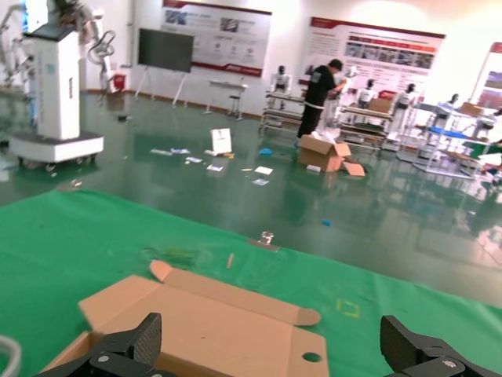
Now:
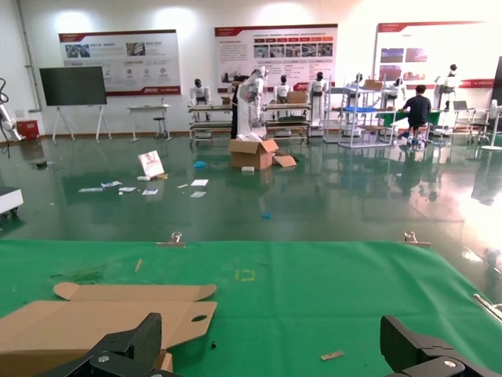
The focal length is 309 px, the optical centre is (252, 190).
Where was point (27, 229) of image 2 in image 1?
[101, 176]
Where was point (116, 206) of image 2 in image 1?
[180, 173]
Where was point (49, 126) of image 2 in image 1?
[135, 83]
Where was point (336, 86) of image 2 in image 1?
[426, 102]
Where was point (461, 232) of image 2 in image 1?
out of view
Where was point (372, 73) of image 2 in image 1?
[471, 96]
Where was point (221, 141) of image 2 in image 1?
[290, 133]
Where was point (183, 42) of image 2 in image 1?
[276, 26]
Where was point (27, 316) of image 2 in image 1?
[127, 292]
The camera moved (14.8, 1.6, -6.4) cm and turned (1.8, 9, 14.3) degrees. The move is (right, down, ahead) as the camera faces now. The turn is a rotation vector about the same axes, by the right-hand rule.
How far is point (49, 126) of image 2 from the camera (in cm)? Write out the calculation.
Match in image 1: (135, 83)
Lens distortion: small
Without the rotation = (135, 83) rotated by (-1.8, -9, -14.3) degrees = (53, 126)
Parallax in x = 53 - 49 = 4 px, too small to triangulate
Depth by eye ≈ 674.5 cm
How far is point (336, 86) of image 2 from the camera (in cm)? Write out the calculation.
Match in image 1: (426, 102)
Lens distortion: small
Without the rotation = (426, 102) rotated by (-1.8, -9, -14.3) degrees = (343, 86)
Parallax in x = 343 - 336 = 7 px, too small to triangulate
Depth by eye ≈ 688.0 cm
